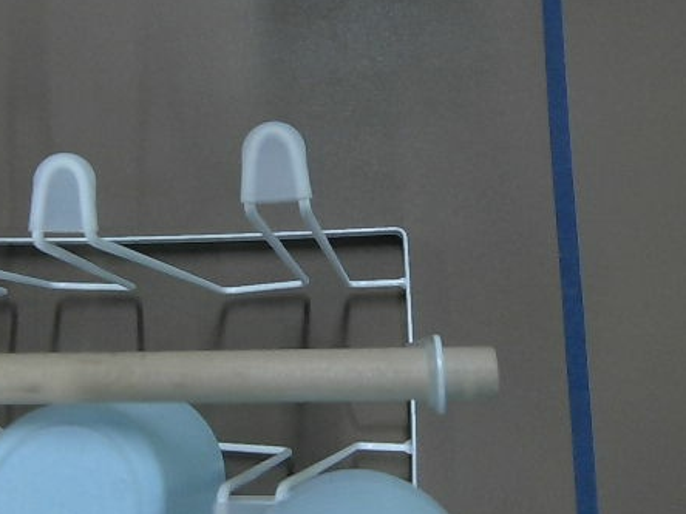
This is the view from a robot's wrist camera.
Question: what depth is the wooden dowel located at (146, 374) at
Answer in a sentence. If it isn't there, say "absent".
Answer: I'd say 184 millimetres.

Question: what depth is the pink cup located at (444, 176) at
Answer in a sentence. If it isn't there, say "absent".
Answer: absent

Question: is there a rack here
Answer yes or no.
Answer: yes

